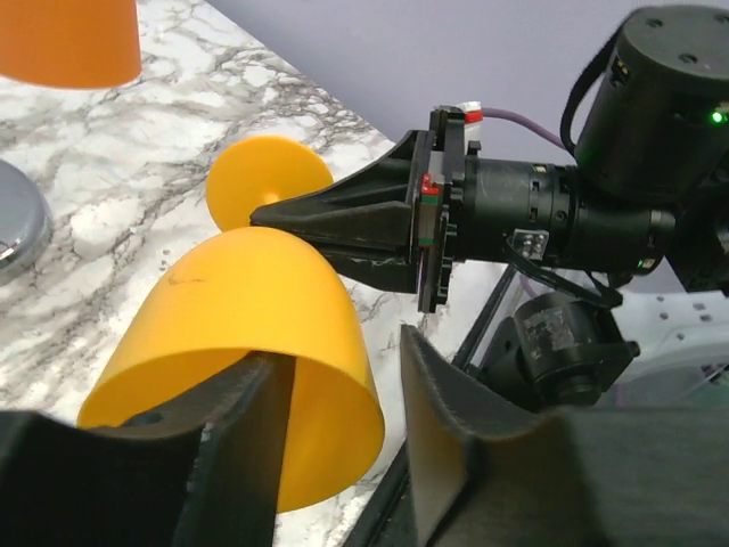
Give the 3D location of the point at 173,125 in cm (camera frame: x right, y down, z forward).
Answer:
(-22.2, -17.5, 50.5)

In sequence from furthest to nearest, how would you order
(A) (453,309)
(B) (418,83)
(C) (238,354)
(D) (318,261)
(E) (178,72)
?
1. (B) (418,83)
2. (E) (178,72)
3. (A) (453,309)
4. (D) (318,261)
5. (C) (238,354)

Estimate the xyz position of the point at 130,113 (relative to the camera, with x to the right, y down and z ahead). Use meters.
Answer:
(-0.265, -0.184, 0.492)

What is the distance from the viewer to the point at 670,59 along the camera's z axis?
158 millimetres

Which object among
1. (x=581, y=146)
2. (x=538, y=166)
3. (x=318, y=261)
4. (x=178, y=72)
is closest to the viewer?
(x=318, y=261)

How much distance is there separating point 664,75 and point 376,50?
54.5cm

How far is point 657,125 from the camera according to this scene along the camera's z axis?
0.560 ft

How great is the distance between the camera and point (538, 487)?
0.040m

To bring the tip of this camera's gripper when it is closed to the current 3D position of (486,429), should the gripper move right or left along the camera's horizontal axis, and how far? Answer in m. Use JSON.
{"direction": "right", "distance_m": 0.024}

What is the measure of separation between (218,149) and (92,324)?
0.249 metres

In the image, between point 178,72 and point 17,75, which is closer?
point 17,75

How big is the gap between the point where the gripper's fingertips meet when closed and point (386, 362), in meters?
0.287

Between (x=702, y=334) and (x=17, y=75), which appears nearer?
(x=17, y=75)

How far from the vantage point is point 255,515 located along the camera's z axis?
9.4 cm

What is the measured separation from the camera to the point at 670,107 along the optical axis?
164mm

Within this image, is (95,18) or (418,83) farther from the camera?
(418,83)

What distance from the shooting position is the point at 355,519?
1.107ft

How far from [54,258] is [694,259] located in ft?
1.475

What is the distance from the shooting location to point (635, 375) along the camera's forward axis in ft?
1.147

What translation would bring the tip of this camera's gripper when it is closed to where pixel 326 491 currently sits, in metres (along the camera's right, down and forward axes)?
(-0.008, 0.054, 0.004)

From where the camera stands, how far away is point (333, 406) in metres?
0.155

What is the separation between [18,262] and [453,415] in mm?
396

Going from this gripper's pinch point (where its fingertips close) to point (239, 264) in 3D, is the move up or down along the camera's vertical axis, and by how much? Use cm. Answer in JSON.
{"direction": "up", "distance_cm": 2.4}

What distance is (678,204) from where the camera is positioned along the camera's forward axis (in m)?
0.209

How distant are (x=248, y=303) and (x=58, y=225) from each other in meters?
0.350

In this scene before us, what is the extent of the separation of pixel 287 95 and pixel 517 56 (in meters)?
0.308

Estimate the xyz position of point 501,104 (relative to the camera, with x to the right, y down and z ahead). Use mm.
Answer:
(177, -232, 589)
